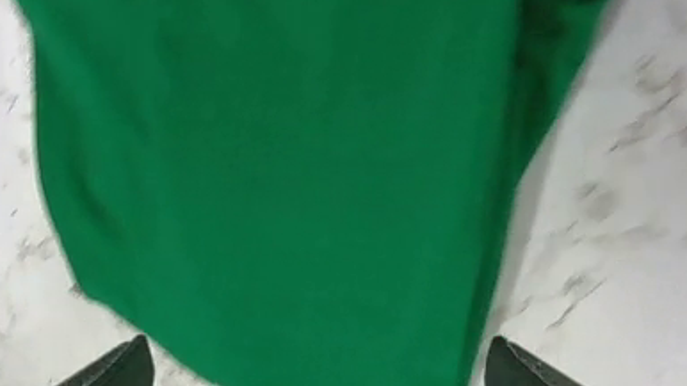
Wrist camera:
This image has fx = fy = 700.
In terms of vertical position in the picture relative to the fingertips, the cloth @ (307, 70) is further up.
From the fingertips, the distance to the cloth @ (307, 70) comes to 4.7 inches.
